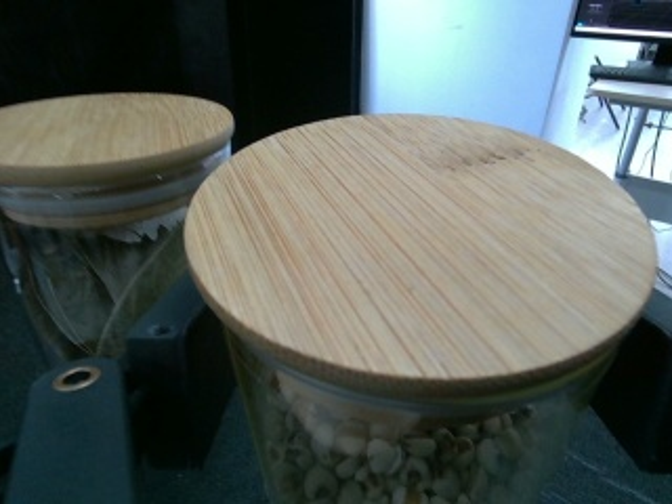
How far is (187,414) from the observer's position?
0.234ft

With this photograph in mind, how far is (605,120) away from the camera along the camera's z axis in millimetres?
3608

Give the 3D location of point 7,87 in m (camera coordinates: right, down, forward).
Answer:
(-0.754, -0.380, 1.083)

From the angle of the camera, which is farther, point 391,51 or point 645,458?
point 391,51

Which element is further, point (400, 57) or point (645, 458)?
point (400, 57)

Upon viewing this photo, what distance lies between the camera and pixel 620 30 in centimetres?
135.5

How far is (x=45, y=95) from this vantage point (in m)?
1.151

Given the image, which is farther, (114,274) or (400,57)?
(400,57)

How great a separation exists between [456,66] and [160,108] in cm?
165.3

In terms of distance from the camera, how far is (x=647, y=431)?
2.70 inches

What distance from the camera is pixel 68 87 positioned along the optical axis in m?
1.187

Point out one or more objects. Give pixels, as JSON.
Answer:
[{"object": "bean jar", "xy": [421, 316]}]

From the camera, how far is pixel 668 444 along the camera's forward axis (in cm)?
6.8

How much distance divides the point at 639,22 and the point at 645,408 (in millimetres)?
1693

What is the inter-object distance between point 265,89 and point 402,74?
0.541 meters

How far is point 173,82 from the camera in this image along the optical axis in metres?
1.429

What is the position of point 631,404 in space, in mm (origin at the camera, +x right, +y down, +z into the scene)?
(49, 25, 72)

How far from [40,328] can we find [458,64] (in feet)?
5.549
